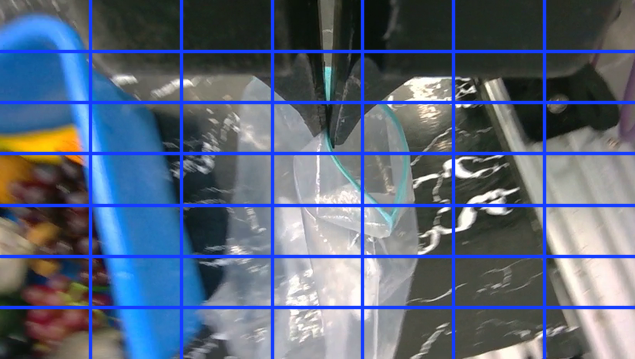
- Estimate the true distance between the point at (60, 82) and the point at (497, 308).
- ~44.2 centimetres
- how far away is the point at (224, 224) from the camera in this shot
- ~34.3 centimetres
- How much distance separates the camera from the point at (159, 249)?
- ~27.7 centimetres
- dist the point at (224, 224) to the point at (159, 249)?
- ~7.6 centimetres
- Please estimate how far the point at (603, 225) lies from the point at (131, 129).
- ~42.2 centimetres
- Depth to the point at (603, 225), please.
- ~28.0 centimetres
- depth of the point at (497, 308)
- ~29.0 centimetres
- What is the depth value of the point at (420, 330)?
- ~30.0 centimetres
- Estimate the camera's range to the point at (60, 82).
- ~30.3 centimetres
